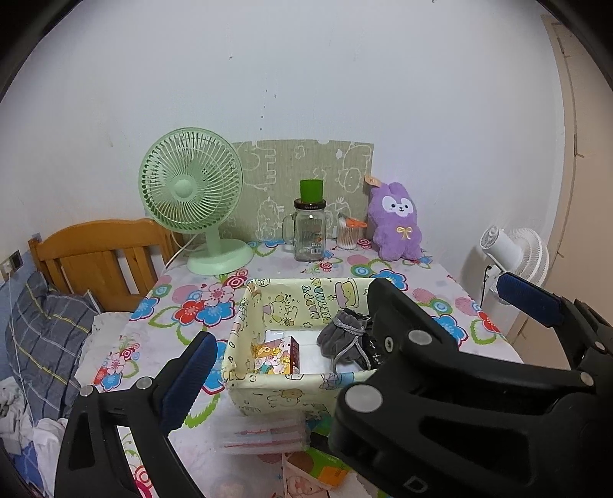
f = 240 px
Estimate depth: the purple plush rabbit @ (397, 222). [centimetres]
roughly 55.3 centimetres
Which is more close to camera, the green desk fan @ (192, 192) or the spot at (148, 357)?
the spot at (148, 357)
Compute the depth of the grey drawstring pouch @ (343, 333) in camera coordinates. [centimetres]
roughly 27.0 centimetres
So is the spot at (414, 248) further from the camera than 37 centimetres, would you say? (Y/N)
Y
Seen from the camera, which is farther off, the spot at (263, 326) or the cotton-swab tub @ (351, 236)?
the cotton-swab tub @ (351, 236)
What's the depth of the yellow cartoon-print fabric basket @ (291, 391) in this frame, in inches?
roughly 7.2 inches
